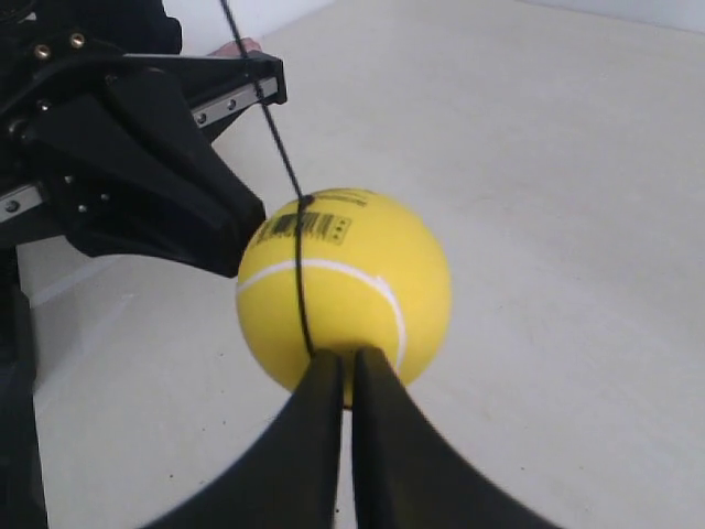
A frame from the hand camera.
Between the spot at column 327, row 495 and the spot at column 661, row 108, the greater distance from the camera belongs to the spot at column 661, row 108.
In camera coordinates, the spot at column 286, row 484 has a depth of 7 centimeters.
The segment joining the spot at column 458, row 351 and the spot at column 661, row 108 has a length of 31 centimeters.
